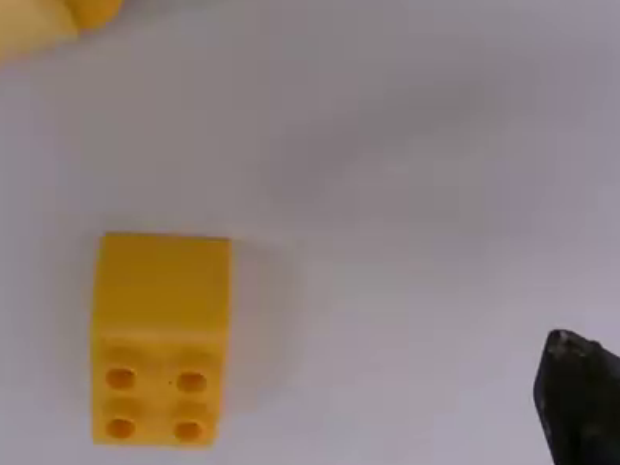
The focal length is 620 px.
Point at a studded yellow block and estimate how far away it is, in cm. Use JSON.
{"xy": [160, 312], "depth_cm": 14.3}
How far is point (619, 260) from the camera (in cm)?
16.4
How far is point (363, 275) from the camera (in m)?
0.164
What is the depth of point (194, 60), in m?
0.138
